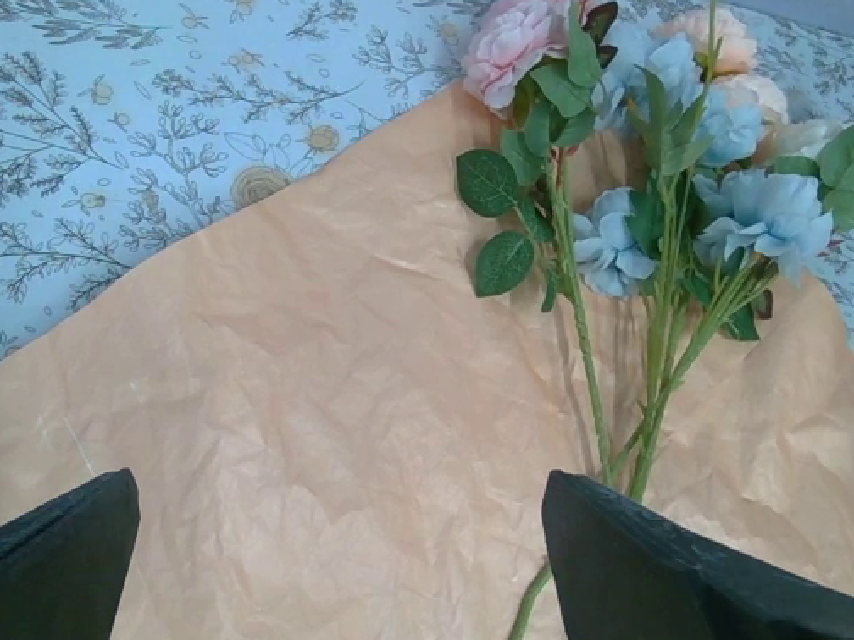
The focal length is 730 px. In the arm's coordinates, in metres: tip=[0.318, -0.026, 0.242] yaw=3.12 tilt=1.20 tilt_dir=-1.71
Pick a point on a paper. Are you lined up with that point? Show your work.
Paper: at (332, 403)
Where the gripper would land if lowered straight down: (218, 569)
Offset right in the picture ~ 0.055 m
Offset up in the picture ~ 0.087 m
Picture right, in the arm's axes = (cos(yaw), sin(yaw)) = (cos(3.12), sin(3.12)) = (-1.000, 0.022)
Picture up, in the arm's axes = (-sin(yaw), cos(yaw)) = (-0.022, -1.000)
Move = offset right * picture right + offset up * picture up = 0.055 * (-1.000, 0.022) + 0.087 * (-0.022, -1.000) = (-0.057, -0.086) m
New position = tip + move = (0.318, -0.026) + (-0.057, -0.086) = (0.261, -0.112) m
Distance to move = sqrt((-0.057)**2 + (-0.086)**2) = 0.103 m
Lined up (within 0.02 m)? 0.103 >= 0.02, so no
